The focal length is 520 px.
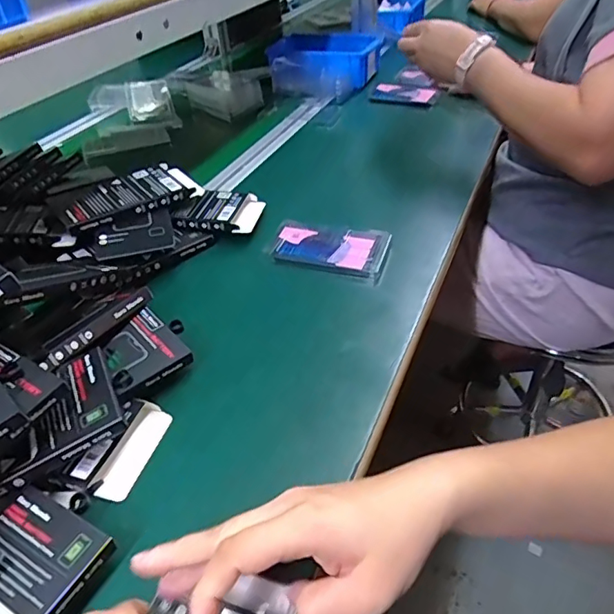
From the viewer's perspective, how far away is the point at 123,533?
343mm

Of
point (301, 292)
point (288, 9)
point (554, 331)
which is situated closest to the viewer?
point (301, 292)

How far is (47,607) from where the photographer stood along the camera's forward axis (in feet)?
0.930

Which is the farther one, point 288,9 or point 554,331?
point 288,9

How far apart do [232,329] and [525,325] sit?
0.467m

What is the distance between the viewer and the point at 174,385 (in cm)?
43.1

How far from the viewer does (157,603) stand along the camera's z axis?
0.954ft

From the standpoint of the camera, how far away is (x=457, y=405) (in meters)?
1.157

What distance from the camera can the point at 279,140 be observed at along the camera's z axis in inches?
33.53

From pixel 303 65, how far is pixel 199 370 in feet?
2.120

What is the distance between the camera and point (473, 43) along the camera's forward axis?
2.127 ft

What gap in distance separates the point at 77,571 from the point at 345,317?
28.8 cm

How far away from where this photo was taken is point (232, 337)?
0.473 metres

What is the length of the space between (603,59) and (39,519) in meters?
0.619

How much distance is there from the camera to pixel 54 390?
33.7 cm

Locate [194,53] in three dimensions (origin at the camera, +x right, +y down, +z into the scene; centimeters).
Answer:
(-25.3, -57.3, 116.6)

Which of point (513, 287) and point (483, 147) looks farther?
point (483, 147)

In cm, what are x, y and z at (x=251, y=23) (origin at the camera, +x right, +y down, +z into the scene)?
(-14.8, -75.8, 137.5)

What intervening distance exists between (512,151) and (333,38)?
1.549 ft

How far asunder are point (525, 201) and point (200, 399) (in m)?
0.517

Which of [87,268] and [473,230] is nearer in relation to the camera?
[87,268]

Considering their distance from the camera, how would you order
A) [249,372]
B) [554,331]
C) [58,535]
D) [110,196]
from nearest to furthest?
[58,535] → [249,372] → [110,196] → [554,331]

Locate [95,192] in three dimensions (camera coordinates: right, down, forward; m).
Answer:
(-0.233, -0.127, 0.571)
